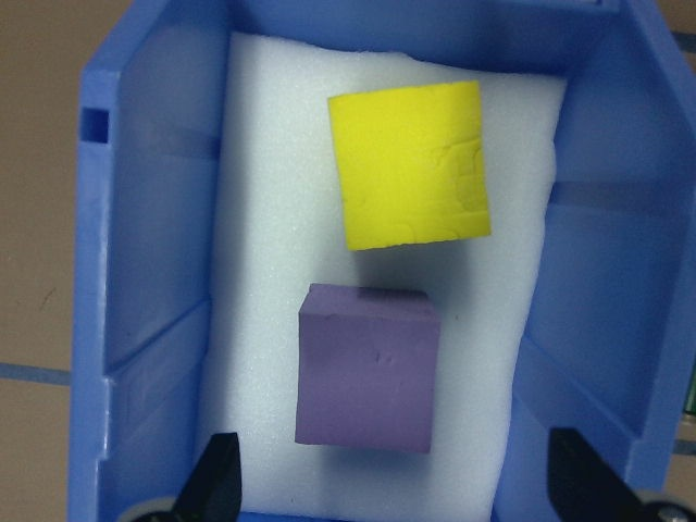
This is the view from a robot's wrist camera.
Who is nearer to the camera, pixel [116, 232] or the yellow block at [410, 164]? pixel [116, 232]
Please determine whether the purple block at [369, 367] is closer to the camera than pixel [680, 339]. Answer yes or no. no
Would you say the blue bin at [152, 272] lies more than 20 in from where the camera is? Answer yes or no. no
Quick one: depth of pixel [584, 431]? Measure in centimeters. 20.0 cm
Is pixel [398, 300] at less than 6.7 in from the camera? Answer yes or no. no
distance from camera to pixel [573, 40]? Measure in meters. 0.231 m
